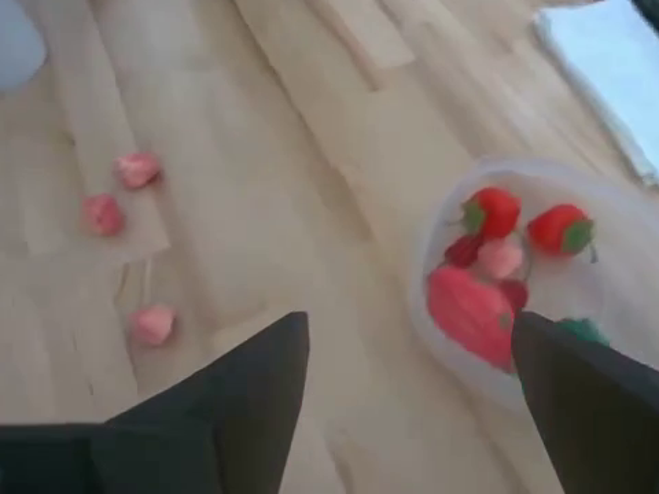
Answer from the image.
1. With 10 centimeters more along my pointing direction, would I still be short of the tub @ (628, 298)?
yes
2. Should the end effector go left or right so it's aligned with the tub @ (628, 298)? Tell me briefly.
Right, judging by the image.
